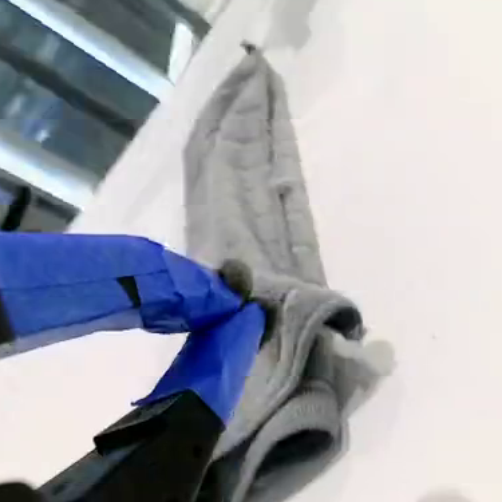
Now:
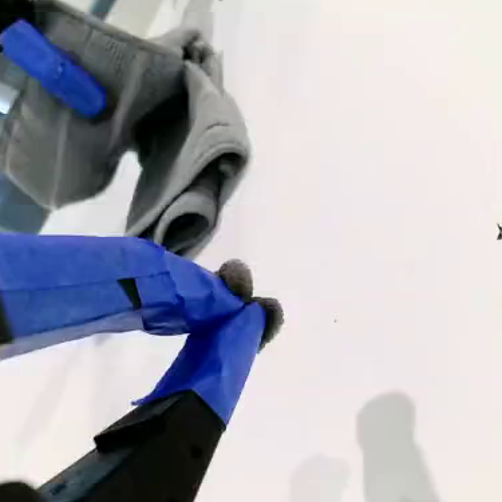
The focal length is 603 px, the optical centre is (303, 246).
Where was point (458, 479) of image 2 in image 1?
out of view
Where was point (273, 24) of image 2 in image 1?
[379, 5]
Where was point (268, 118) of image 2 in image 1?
[368, 107]
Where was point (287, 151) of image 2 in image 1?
[389, 148]
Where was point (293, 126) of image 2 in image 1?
[398, 122]
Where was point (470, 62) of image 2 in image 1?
out of view
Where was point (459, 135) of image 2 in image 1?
out of view
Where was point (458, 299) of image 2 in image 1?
out of view
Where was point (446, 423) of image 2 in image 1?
out of view
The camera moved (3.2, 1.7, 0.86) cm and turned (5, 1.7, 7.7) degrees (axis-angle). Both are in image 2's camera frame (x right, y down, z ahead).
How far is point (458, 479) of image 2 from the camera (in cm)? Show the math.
Same point in image 1: out of view, so can't triangulate
Estimated depth: about 13.1 cm
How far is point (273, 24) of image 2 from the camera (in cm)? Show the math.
Same point in image 1: (379, 5)
Lens distortion: small
Without the rotation = (379, 5) rotated by (-5, -1.7, -7.7) degrees = (331, 58)
Shift in x = 331 - 273 = 58 px
Pixels from centre = 331 - 303 = 28 px
Depth = (focal length * move right - pixels from centre * move ahead) / shift = (603 * 3.2 - 28 * 0.86) / 58 = (1929.6 - 24.08) / 58 = 1905.52 / 58 = 32.9 cm
